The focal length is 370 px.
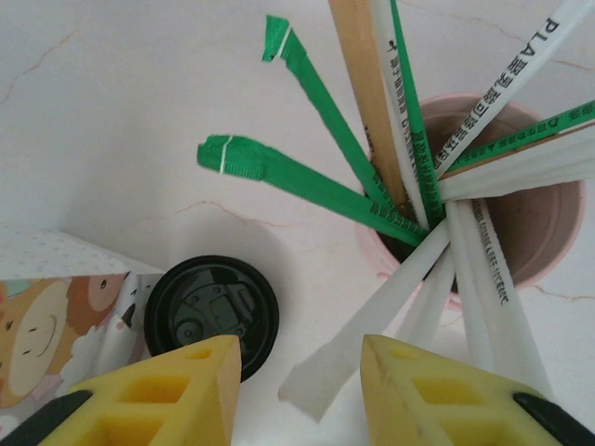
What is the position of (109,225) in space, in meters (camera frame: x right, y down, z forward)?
(-0.157, 0.002, 0.305)

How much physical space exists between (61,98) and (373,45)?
324 mm

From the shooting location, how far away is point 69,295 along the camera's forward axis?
0.182 m

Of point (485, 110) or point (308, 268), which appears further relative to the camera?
point (308, 268)

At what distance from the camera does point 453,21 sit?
0.290 metres

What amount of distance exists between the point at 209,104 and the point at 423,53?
0.179 meters

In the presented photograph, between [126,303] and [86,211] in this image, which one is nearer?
[126,303]

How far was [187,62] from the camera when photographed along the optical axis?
1.035 ft

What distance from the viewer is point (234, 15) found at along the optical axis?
1.035 ft

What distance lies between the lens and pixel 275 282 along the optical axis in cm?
28.1

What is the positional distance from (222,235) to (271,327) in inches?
3.33

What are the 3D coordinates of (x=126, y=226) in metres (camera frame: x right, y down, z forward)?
(-0.141, 0.003, 0.303)

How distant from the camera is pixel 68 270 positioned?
0.191 meters

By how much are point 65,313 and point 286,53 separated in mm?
166

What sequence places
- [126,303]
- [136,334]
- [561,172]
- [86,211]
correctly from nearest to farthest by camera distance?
[561,172] < [126,303] < [136,334] < [86,211]

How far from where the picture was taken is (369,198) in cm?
16.9

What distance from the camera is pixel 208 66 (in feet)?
1.025

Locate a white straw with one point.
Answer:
(321,381)
